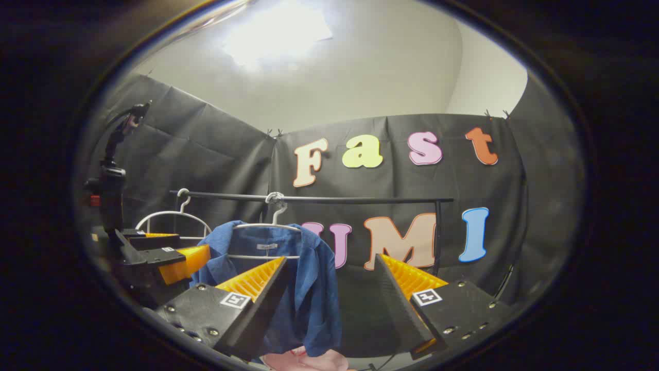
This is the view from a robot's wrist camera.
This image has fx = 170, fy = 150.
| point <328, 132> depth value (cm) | 111.2 |
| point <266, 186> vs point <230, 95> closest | point <266, 186> |
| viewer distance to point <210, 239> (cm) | 24.1 |
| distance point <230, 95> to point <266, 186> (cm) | 140.8 |
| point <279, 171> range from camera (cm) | 115.0 |
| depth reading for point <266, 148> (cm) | 123.1 |
